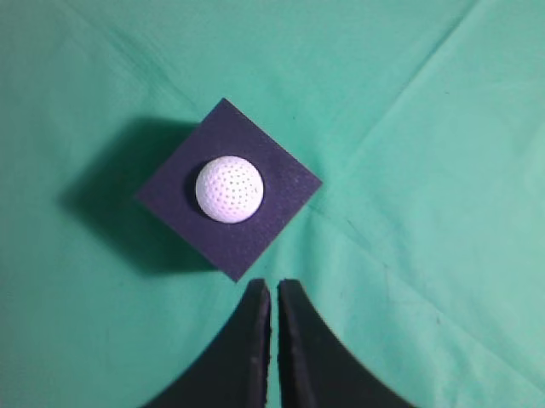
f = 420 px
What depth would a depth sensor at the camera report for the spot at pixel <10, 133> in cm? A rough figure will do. 34 centimetres
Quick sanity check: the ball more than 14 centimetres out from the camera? yes
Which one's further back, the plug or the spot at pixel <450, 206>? no plug in view
